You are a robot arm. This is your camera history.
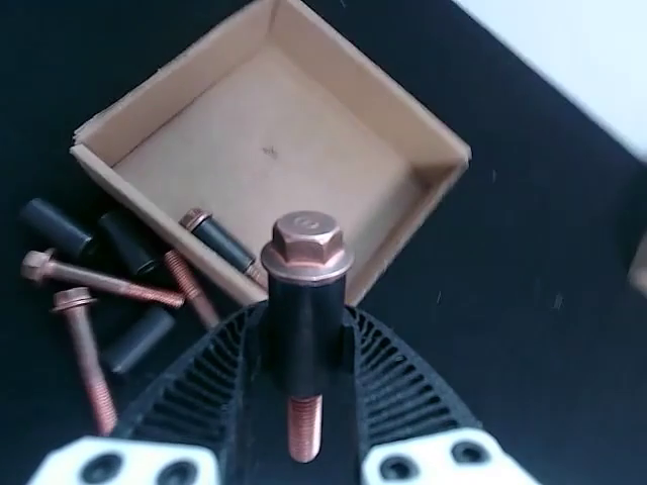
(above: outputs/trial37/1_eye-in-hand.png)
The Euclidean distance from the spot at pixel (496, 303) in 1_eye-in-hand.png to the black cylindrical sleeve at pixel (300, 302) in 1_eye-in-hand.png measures 0.23 m.
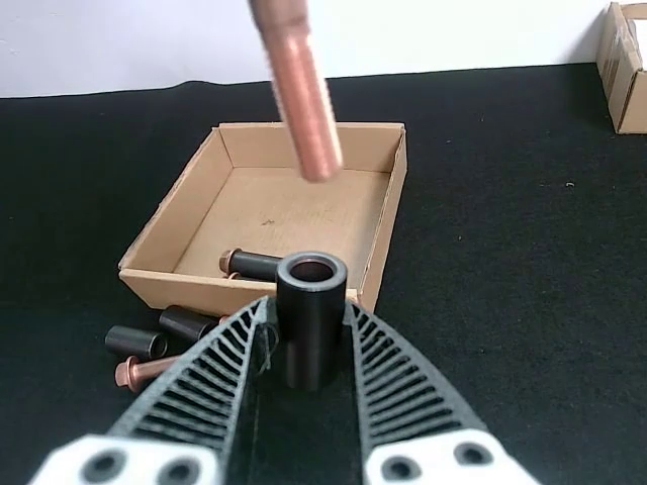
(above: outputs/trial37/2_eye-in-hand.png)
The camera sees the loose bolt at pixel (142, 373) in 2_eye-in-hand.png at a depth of 0.27 m.
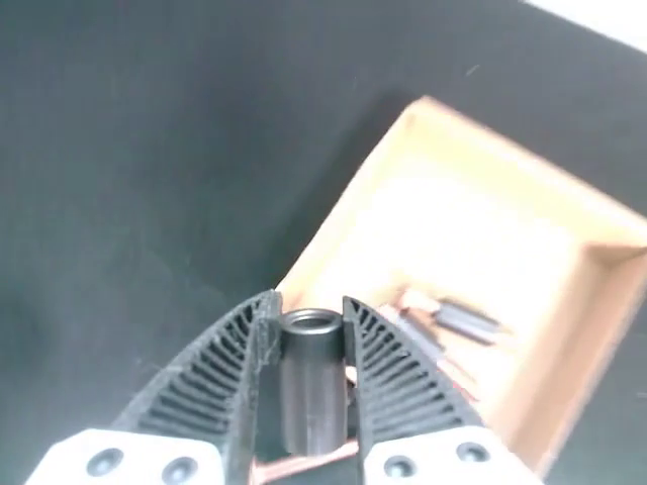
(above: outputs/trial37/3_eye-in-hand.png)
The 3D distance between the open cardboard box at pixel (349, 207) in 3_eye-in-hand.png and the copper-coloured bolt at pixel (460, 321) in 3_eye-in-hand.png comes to 0.10 m.
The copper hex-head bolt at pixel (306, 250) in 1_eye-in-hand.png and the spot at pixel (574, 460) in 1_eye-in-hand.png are 0.28 m apart.
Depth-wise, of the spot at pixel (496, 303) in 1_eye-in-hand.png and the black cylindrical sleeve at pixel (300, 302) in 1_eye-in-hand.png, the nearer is the black cylindrical sleeve at pixel (300, 302) in 1_eye-in-hand.png.
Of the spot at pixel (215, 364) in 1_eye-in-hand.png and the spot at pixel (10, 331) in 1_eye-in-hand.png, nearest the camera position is the spot at pixel (215, 364) in 1_eye-in-hand.png.
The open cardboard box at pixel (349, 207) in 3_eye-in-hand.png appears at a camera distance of 0.27 m.
